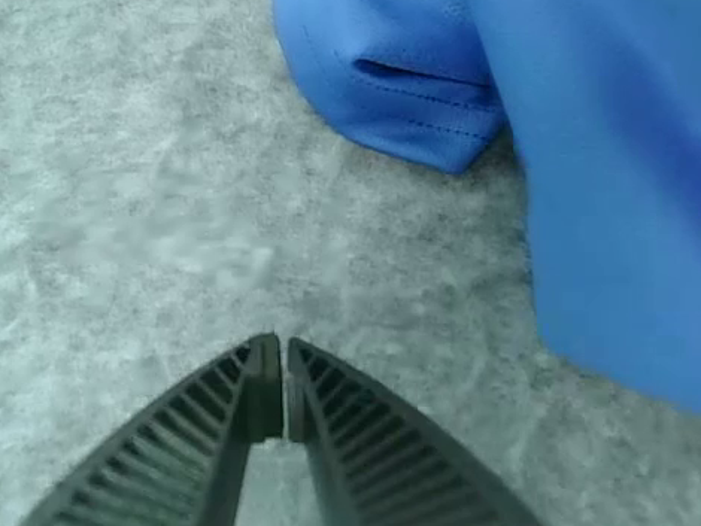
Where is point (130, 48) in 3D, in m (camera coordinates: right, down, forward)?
(-0.059, -0.058, 0.178)

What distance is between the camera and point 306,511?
0.150m

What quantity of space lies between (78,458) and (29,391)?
0.063ft

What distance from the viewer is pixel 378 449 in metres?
0.099

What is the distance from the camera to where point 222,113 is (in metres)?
0.175

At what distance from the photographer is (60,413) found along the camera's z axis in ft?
0.496

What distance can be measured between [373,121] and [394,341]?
0.054 metres

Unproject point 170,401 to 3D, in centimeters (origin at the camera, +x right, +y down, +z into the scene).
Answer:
(-2.9, 2.2, 10.7)

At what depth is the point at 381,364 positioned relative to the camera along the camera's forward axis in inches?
6.32

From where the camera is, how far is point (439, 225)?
0.564ft

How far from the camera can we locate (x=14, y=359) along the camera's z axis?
15.3 cm

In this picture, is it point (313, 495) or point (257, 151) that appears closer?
point (313, 495)

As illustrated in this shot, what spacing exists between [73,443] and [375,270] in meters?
0.080

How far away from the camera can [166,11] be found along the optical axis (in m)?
0.183

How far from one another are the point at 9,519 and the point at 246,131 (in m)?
0.105
